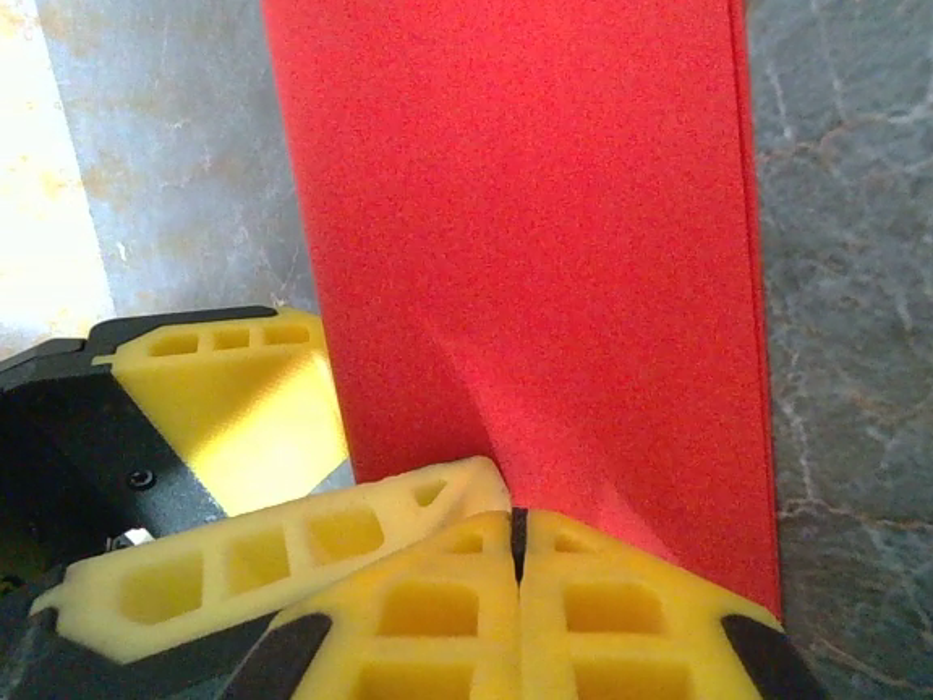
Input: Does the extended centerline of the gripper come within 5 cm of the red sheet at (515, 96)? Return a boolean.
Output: False
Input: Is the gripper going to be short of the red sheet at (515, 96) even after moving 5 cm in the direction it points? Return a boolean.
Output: False
